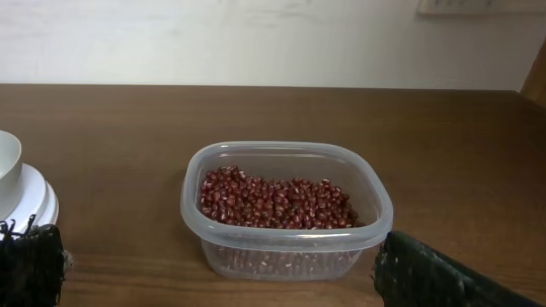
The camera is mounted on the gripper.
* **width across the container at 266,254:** 0.156 m
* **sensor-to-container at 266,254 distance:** 0.240 m
